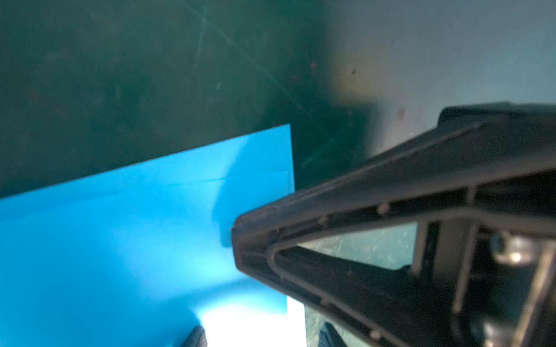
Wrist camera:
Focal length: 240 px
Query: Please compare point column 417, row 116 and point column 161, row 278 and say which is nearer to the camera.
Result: Point column 161, row 278
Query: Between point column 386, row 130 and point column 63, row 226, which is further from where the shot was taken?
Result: Point column 386, row 130
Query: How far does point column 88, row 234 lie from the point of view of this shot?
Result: 6.1 cm
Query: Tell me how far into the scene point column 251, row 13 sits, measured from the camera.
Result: 6.8 cm
